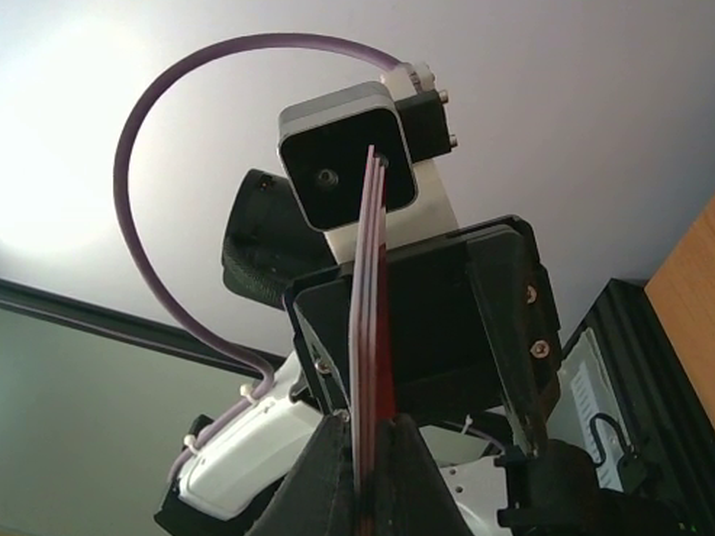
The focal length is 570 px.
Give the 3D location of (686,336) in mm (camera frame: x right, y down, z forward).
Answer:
(299, 62, 511)

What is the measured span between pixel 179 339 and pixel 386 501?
78.9 centimetres

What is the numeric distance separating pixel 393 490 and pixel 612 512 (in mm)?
441

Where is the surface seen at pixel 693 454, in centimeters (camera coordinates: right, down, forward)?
(27.7, 15.3, 46.8)

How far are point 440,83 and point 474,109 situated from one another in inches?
1.82

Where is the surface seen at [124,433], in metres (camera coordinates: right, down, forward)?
(-0.397, 0.281, 0.976)

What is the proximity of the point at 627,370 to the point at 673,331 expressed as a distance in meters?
0.080

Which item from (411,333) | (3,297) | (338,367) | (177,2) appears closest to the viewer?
(338,367)

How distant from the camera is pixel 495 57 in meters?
0.546

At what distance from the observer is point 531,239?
0.207m

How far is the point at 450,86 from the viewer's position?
22.34 inches

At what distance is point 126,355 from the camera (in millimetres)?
848

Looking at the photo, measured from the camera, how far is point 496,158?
613mm

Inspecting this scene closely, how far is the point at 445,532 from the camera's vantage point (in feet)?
0.195

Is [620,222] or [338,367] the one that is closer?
[338,367]

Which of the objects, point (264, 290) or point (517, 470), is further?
point (517, 470)

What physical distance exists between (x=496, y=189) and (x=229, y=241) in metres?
0.421

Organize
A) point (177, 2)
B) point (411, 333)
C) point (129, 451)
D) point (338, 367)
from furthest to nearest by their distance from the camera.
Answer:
point (129, 451)
point (177, 2)
point (411, 333)
point (338, 367)

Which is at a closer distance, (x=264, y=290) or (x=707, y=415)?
(x=264, y=290)

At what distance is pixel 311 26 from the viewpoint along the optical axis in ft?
1.769

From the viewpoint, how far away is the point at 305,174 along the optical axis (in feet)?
0.639

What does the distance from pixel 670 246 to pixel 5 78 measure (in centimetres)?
76.6

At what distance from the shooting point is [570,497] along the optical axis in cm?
41.9
